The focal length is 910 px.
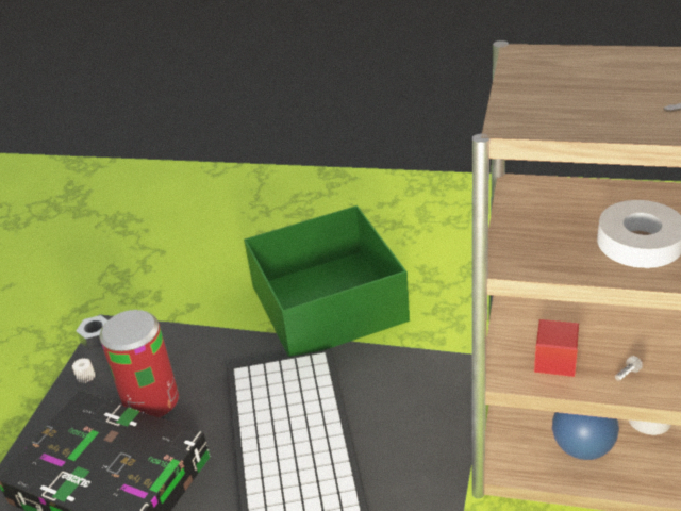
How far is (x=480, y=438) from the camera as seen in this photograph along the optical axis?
0.876 meters

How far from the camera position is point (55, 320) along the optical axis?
1.219 meters

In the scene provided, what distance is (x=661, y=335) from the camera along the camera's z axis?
0.881 metres

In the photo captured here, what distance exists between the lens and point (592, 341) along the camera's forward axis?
88.4 centimetres

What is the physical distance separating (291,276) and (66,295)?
0.315 meters

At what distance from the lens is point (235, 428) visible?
3.345 feet

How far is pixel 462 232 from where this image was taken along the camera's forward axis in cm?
129.4

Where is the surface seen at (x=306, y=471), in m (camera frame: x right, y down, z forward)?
(-0.036, 0.228, 0.959)

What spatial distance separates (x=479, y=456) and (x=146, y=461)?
349mm

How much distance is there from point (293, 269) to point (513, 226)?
1.594 feet

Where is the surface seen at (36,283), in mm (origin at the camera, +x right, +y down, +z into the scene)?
(-433, 40, 1288)

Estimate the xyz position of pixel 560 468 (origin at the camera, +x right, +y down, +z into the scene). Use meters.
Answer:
(0.226, 0.220, 0.933)

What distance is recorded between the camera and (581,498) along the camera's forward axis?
90.6cm

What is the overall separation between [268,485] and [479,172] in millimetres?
438

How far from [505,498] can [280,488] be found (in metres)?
0.234

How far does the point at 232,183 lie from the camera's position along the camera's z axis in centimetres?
145.0

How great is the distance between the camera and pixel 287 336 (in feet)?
3.584
